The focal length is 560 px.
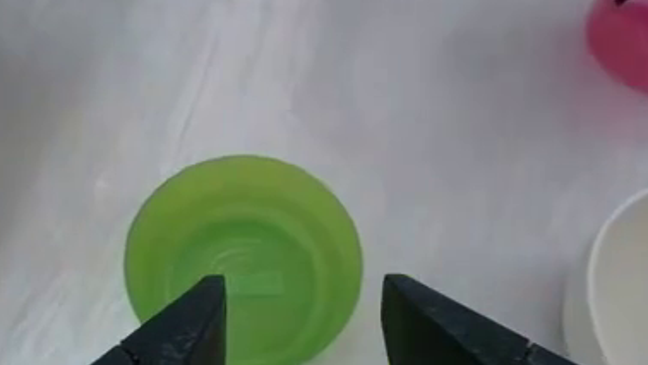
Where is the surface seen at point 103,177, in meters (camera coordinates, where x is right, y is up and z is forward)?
(-0.145, 0.003, 0.350)

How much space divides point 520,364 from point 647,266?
31.6cm

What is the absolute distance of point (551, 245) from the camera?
0.383m

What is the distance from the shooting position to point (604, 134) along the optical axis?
43.9 cm

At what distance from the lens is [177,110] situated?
0.383 m

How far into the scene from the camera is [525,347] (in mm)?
77

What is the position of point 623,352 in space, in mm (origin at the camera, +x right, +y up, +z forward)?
(173, -99, 341)

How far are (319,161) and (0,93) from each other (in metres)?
0.228

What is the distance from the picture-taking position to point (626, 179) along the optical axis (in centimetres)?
42.2

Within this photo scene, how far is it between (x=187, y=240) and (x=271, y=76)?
0.151 meters

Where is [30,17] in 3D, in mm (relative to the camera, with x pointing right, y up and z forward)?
(-223, 125, 400)

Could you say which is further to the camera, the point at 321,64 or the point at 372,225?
the point at 321,64

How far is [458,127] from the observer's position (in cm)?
41.8

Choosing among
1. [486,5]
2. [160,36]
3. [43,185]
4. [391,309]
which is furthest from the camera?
[486,5]

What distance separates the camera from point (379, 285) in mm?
347

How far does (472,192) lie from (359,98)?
0.104m

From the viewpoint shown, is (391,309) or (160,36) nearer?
(391,309)

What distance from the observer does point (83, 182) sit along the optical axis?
34.5 centimetres

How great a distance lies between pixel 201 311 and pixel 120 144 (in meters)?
0.305

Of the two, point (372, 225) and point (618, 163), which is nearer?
point (372, 225)

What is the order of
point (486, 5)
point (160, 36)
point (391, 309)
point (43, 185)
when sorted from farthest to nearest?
point (486, 5)
point (160, 36)
point (43, 185)
point (391, 309)

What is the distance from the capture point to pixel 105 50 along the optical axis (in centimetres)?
39.8

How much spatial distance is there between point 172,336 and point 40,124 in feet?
1.113
